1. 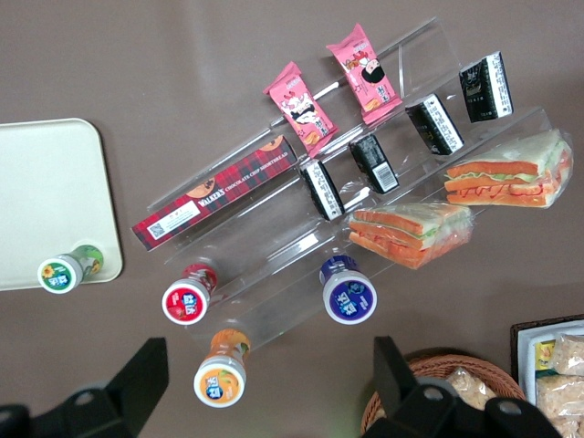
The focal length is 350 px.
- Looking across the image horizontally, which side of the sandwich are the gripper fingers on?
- left
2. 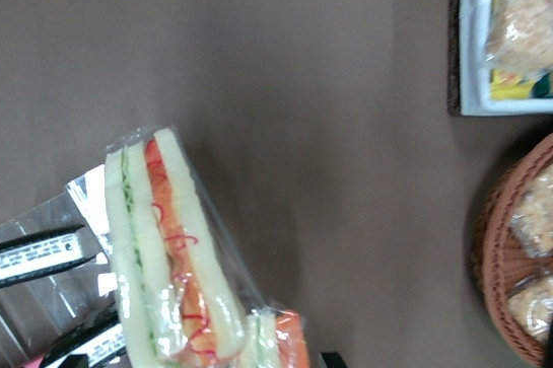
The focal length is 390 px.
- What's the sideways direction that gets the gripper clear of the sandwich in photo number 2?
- right
